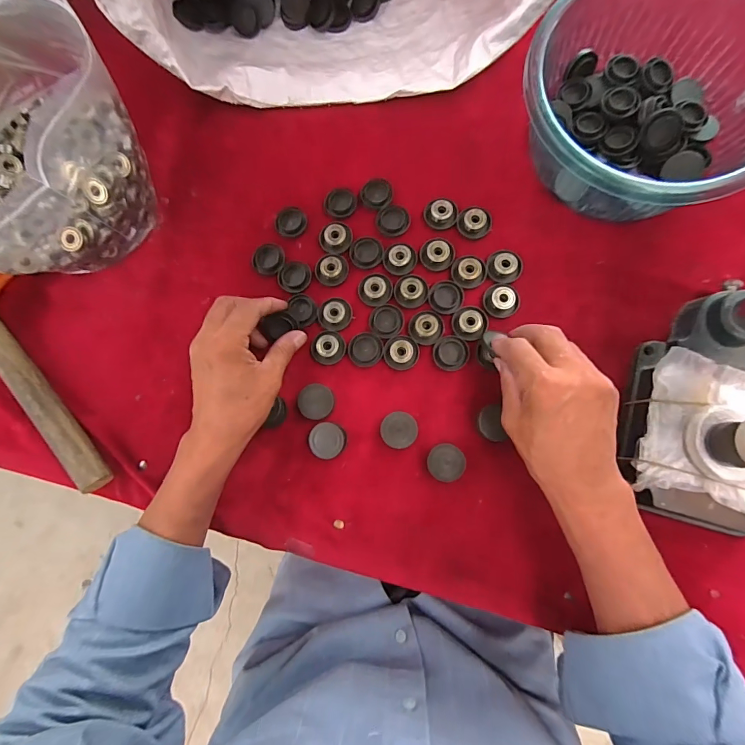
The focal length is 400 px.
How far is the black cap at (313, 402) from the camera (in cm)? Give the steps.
Opposite edges: (296, 402), (335, 402)
True span ≈ 3.6 cm
Span in pixels = 335 - 296 = 39 px
Depth = focal length · true span / span in pixels = 400 · 3.6 / 39 = 36.9 cm
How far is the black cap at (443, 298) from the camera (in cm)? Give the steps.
Opposite edges: (428, 298), (463, 298)
True span ≈ 3.3 cm
Span in pixels = 463 - 428 = 35 px
Depth = focal length · true span / span in pixels = 400 · 3.3 / 35 = 37.7 cm
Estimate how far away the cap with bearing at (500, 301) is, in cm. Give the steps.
Opposite edges: (482, 301), (519, 301)
True span ≈ 3.5 cm
Span in pixels = 519 - 482 = 37 px
Depth = focal length · true span / span in pixels = 400 · 3.5 / 37 = 37.8 cm
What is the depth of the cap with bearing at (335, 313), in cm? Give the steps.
Opposite edges: (318, 315), (352, 315)
True span ≈ 3.4 cm
Span in pixels = 352 - 318 = 34 px
Depth = focal length · true span / span in pixels = 400 · 3.4 / 34 = 40.0 cm
